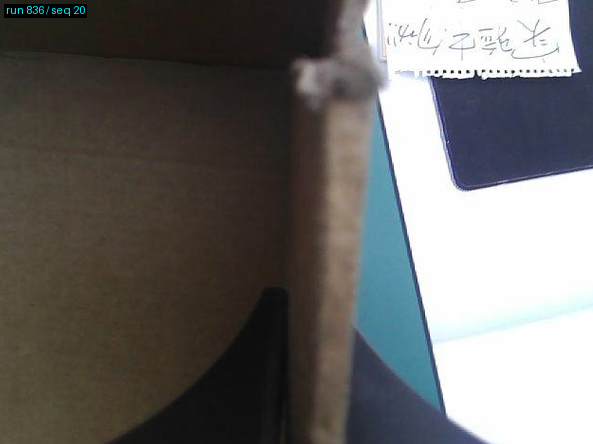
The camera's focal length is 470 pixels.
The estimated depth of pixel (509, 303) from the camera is 0.280 meters.
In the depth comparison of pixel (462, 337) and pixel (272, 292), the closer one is pixel (272, 292).
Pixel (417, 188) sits 0.277 meters from the camera.
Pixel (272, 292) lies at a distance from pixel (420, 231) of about 0.179 meters.
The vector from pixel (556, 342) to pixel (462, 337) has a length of 0.057 meters.
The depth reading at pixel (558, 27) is 0.290 meters.
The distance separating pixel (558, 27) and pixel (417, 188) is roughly 0.137 meters.
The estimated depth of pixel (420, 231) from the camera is 0.276 meters.
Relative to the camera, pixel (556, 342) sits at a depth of 0.282 meters.
